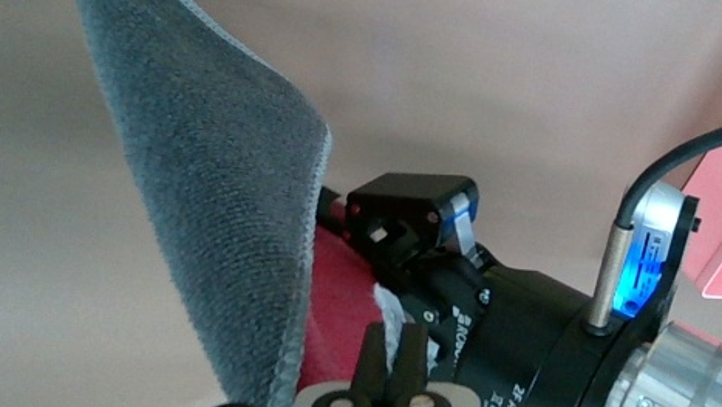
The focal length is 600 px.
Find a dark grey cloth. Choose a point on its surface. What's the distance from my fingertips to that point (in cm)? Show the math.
Where the fingertips would meet: at (395, 358), depth ≈ 16.4 cm
Dark grey cloth: at (228, 144), depth ≈ 23.3 cm
Ahead = object depth − fingertip depth = 23.3 − 16.4 = 6.9 cm
Right of the fingertips ≈ -6.9 cm
Down from the fingertips ≈ -5.7 cm
Straight-line distance = √(ahead² + right² + down²) = √(6.9² + (-6.9)² + (-5.7)²) = 11.3 cm
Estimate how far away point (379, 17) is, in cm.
47.4
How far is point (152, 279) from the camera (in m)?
0.505
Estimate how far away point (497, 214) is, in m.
0.640
